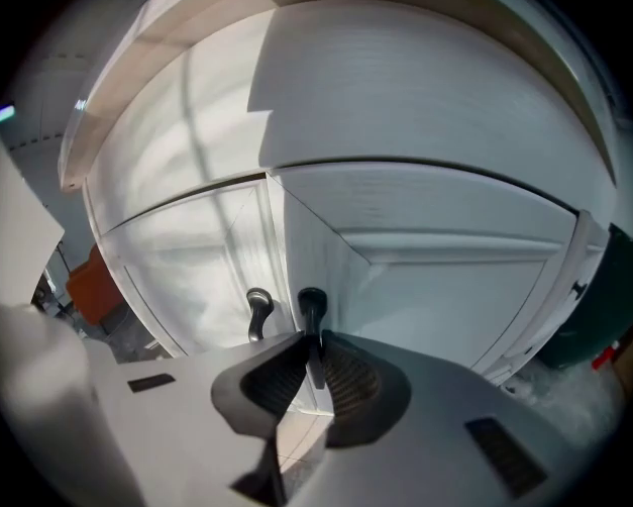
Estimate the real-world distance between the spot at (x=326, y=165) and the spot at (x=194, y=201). 7.2 cm.
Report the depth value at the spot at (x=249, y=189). 6.4 cm.
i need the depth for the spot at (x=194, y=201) 6.9 cm.
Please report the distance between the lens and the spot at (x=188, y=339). 15.7 cm.
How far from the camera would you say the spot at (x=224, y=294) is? 9.8 cm.
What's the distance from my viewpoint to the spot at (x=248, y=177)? 6.1 cm.
